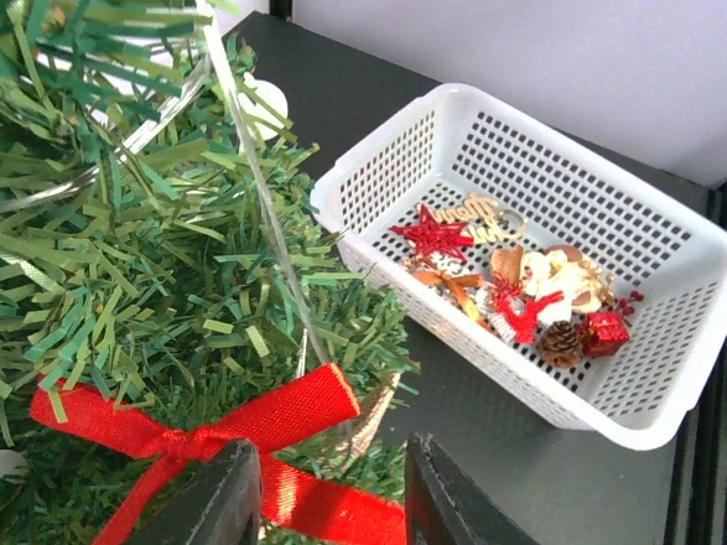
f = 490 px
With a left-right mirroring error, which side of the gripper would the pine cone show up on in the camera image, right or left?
left
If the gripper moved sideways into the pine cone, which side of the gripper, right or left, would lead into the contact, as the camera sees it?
right
